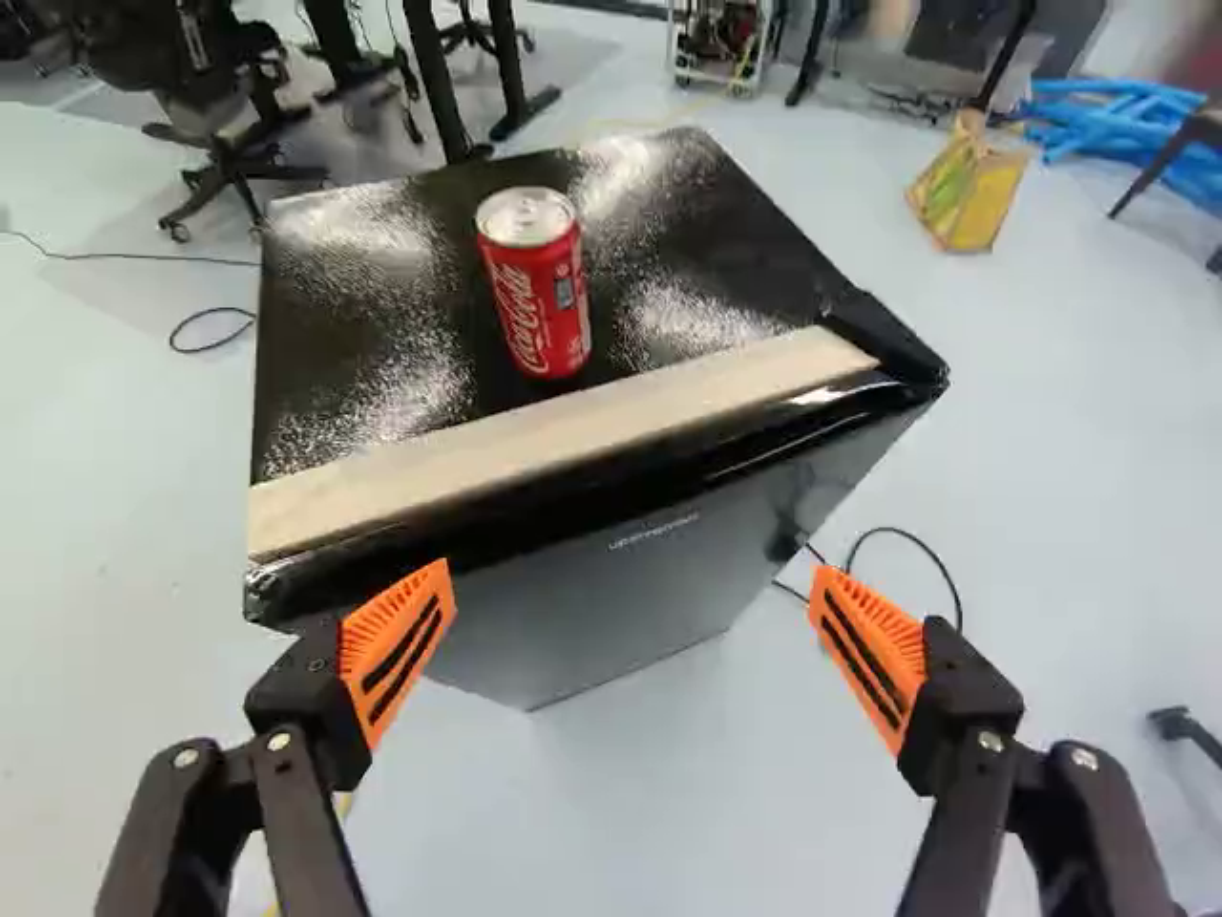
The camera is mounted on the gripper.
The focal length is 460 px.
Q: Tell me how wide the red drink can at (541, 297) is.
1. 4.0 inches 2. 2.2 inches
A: 2
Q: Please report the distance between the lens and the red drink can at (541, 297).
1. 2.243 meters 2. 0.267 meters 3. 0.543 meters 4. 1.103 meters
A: 2
